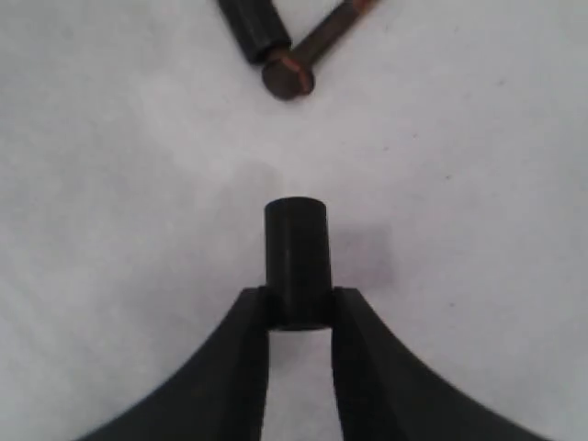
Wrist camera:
closer to camera: the loose sleeve at pixel column 253, row 27 or the black sleeve at pixel column 298, row 256?

the black sleeve

Tell me the distance between the black sleeve at pixel column 298, row 256 and the spot at column 5, row 93. No need to be exact.

109 millimeters

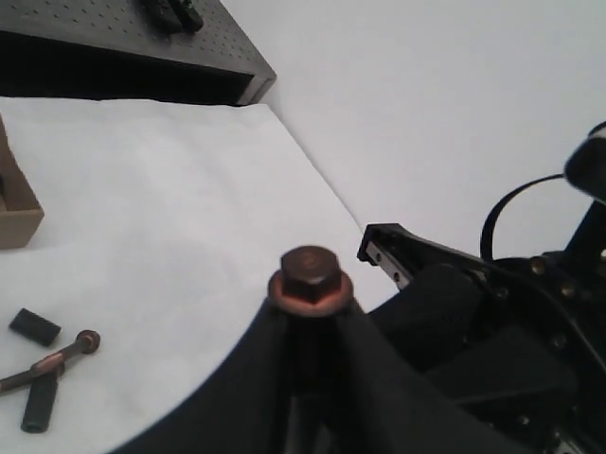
closer to camera: the bolt at pixel column 311, row 276 or the spot at column 382, row 101?

the bolt at pixel column 311, row 276

Tell me the distance between the bolt at pixel column 311, row 276 and the spot at column 136, row 285. No need to be exact.

434 millimeters

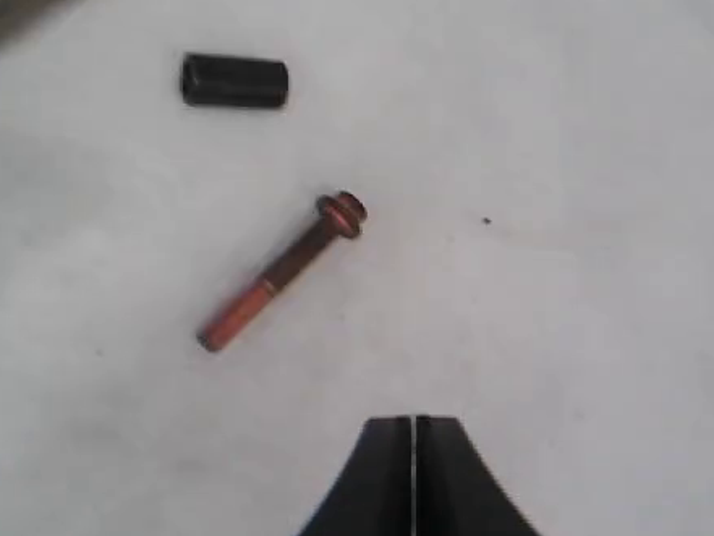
closer to camera: the spot at column 76, row 431 or the spot at column 525, row 484?

the spot at column 76, row 431

Tell me the distance between the spot at column 536, row 389 and the copper-coloured bolt at pixel column 282, row 272. No need to be exact.

126 millimeters

